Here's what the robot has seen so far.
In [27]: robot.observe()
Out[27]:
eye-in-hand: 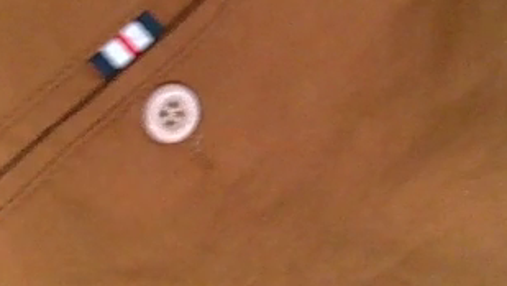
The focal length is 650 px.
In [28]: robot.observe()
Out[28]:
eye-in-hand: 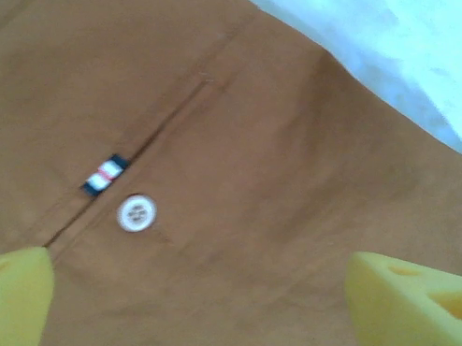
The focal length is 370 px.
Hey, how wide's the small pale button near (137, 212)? 0.016 m
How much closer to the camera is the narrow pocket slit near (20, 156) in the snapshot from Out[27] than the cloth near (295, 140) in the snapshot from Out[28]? 0.026 m
